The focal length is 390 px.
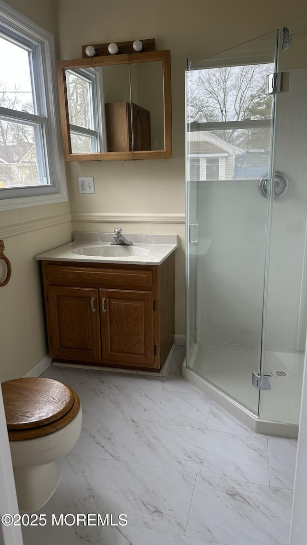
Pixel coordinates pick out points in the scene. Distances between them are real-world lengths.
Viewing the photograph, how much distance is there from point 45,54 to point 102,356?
2007 millimetres

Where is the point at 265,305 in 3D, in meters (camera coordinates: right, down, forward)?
(0.60, 0.18, 2.13)

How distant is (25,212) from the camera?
2365mm

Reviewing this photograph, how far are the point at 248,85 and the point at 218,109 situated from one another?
230mm

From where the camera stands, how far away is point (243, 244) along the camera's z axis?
7.68ft

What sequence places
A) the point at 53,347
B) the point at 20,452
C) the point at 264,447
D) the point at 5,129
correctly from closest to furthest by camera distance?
1. the point at 20,452
2. the point at 264,447
3. the point at 5,129
4. the point at 53,347

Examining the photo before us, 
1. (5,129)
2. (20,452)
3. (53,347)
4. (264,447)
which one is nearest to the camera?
(20,452)

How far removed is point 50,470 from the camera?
5.39 feet

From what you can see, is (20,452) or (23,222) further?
(23,222)

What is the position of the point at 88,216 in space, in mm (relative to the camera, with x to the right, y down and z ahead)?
(-487, -416, 2932)

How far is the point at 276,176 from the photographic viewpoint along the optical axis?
2328mm

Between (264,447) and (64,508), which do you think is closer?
(64,508)

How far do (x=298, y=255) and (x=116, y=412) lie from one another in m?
1.42

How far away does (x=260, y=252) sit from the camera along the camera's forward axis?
2.25 meters

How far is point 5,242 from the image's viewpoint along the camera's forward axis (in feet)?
7.20

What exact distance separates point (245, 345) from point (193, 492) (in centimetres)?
101

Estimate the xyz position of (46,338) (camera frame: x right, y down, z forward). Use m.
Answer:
(-0.73, 0.45, 2.71)

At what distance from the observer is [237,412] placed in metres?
2.12

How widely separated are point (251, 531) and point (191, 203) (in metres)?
1.71

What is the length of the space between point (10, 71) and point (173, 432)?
2.21 m

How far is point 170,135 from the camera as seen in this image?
2.51 metres

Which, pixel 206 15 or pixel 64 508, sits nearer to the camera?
pixel 64 508

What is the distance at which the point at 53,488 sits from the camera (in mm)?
1671
